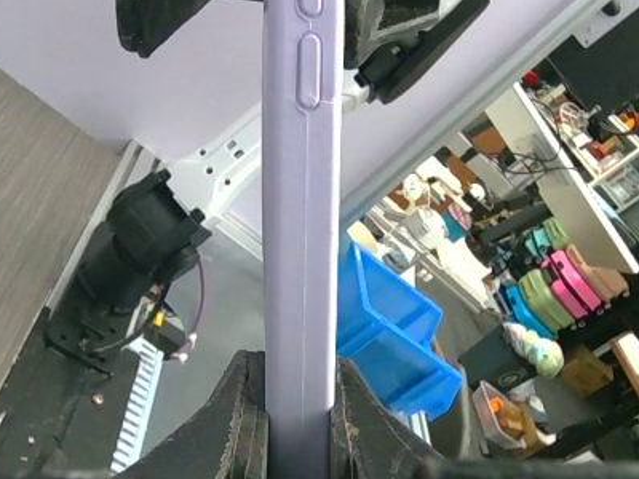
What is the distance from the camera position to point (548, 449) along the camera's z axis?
3.502m

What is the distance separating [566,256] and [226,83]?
13.267ft

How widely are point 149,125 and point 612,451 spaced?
11.590ft

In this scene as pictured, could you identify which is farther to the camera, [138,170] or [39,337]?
[138,170]

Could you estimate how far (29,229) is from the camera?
0.619 meters

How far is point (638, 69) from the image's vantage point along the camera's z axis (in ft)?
3.149

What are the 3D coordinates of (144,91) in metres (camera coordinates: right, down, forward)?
(-0.233, -0.195, 0.841)

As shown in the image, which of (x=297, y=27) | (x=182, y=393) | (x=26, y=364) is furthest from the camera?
(x=182, y=393)

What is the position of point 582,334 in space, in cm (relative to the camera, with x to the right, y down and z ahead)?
(185.7, 67.4, 441.5)

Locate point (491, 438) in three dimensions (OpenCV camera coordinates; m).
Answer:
(0.961, 1.115, 3.460)

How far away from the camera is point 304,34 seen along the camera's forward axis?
0.335ft

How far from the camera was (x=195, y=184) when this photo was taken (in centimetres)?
55.2

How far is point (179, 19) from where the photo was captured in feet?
0.513

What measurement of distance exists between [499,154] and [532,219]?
446 millimetres

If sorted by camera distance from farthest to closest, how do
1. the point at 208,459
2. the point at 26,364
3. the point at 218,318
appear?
the point at 218,318 → the point at 26,364 → the point at 208,459

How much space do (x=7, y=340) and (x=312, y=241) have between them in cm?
49.0

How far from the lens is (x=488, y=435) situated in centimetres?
347.2

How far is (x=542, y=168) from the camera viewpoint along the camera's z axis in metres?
1.063

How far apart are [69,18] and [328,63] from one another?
78.7 cm

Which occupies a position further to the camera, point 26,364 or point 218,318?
point 218,318

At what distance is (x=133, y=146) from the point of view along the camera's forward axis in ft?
2.847

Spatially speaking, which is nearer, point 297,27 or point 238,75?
point 297,27

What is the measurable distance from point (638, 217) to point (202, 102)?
4574 millimetres
